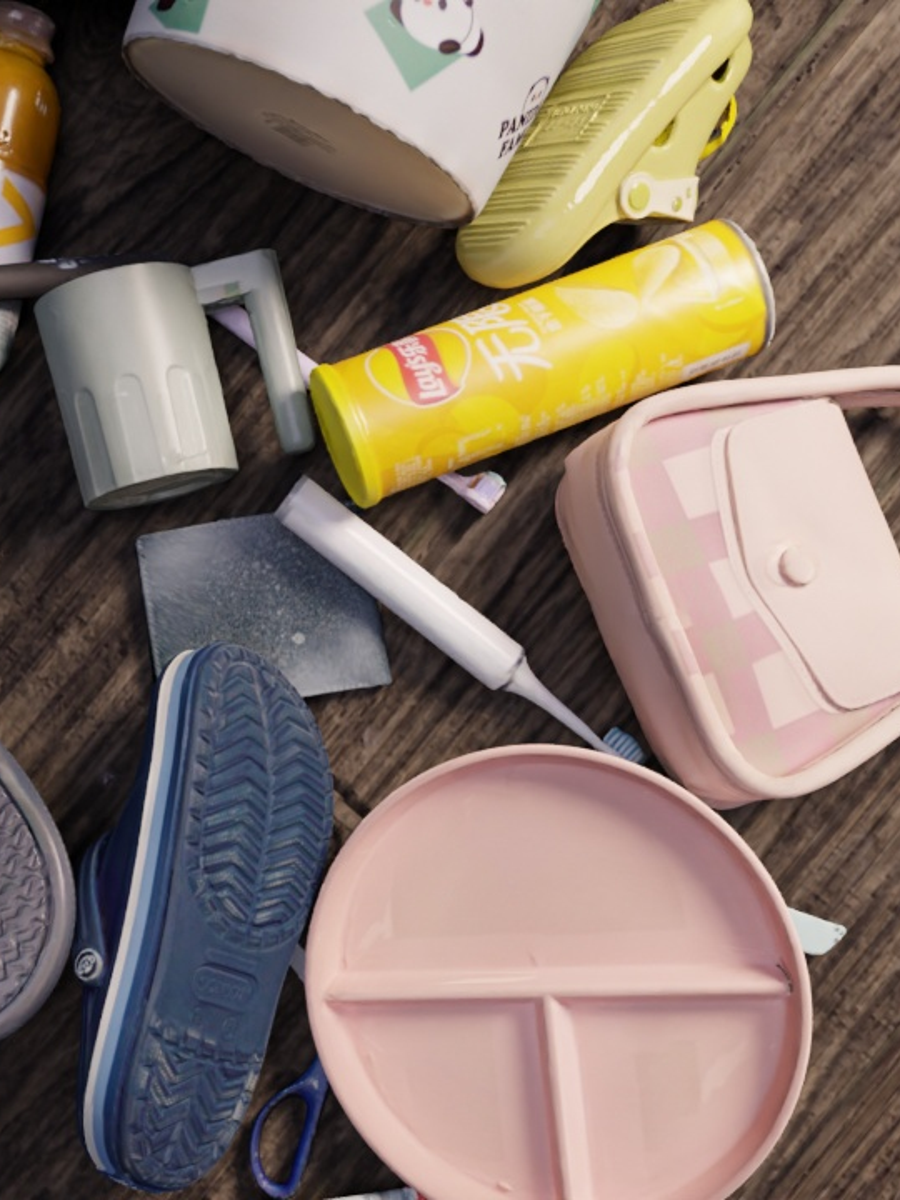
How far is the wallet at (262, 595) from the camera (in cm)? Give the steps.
Edges: (142, 602), (378, 603)
Real size parallel to the image plane ≈ 12.0 cm
Apparent size = √((378 − 142)² + (603 − 602)²) = 236 px
Focal length ≈ 1530 px
Depth = focal length × real size ÷ apparent size = 1530 × 12.0 ÷ 236 = 77.8 cm
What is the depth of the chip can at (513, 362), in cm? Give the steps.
Edges: (322, 441), (768, 274)
Real size parallel to the image plane ≈ 22.8 cm
Apparent size = √((768 − 322)² + (441 − 274)²) = 476 px
Depth = focal length × real size ÷ apparent size = 1530 × 22.8 ÷ 476 = 73.3 cm
